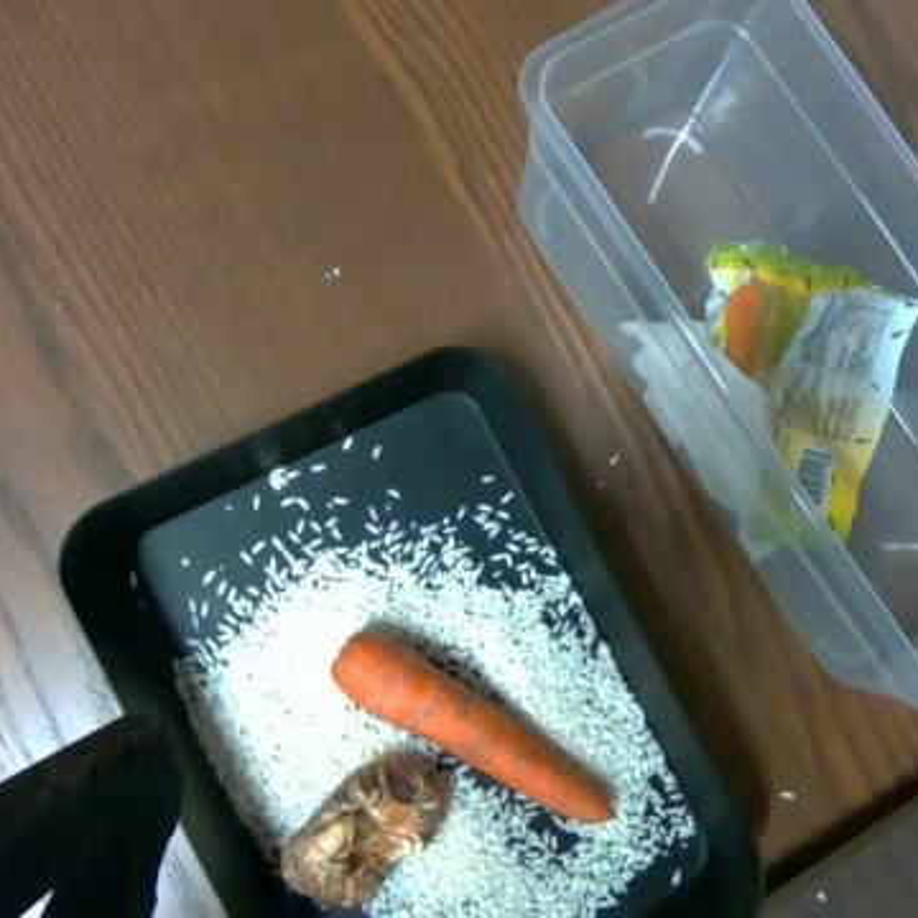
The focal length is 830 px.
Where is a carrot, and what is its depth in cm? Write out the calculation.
Position in the image: (388, 677)
Opposite edges: (339, 653), (609, 797)
Apparent span = sqrt((609 - 339)**2 + (797 - 653)**2) = 306 px
Physical span ~ 13.2 cm
Distance from the camera = focal length * physical span / apparent span = 830 * 13.2 / 306 = 35.8 cm
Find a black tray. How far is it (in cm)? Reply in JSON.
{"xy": [138, 626], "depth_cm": 33.7}
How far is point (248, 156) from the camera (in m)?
0.384
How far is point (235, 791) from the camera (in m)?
0.337
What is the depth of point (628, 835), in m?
0.369
